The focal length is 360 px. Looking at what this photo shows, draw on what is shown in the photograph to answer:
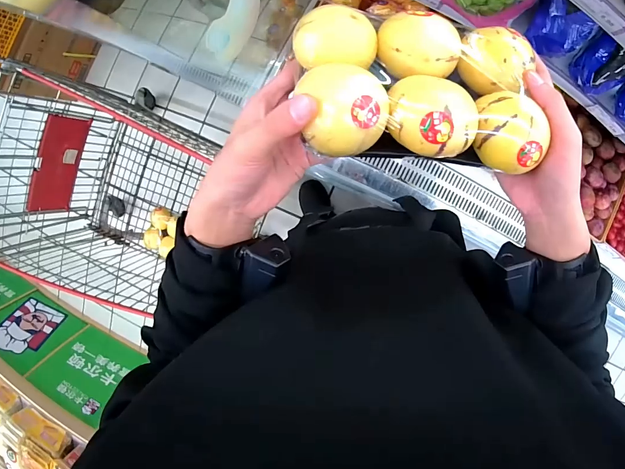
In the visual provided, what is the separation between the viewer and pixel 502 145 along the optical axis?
0.212 meters

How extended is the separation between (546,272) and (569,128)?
128 mm

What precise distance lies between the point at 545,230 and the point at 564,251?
0.024 meters

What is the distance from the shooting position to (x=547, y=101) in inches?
7.98

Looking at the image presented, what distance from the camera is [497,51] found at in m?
0.210

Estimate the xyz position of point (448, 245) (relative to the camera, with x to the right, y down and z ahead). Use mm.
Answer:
(135, 10, 341)

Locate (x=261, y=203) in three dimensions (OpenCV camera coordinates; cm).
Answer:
(-3.9, -2.4, 27.7)

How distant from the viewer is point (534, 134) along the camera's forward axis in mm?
202

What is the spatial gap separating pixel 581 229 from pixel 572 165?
60 millimetres

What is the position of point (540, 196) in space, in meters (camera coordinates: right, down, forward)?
(0.174, -0.034, 0.236)

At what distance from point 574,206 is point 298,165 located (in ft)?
0.721

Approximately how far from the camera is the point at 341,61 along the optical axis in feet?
0.728

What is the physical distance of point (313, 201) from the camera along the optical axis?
1.448 m

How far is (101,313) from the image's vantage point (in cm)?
163.5

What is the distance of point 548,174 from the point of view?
216 mm

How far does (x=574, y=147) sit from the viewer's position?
200mm
